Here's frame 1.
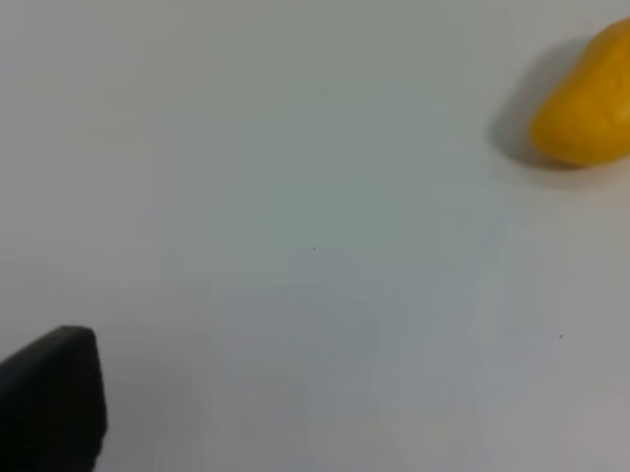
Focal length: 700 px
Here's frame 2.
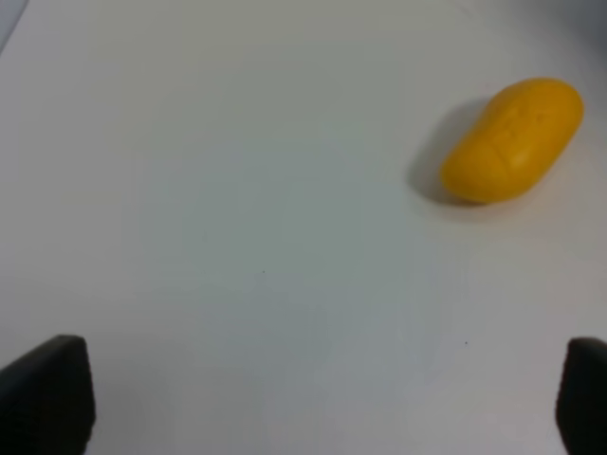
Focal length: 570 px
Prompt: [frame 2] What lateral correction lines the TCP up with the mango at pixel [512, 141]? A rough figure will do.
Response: Looks like 13 centimeters to the right.

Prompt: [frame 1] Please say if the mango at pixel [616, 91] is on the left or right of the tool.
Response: Right, I think.

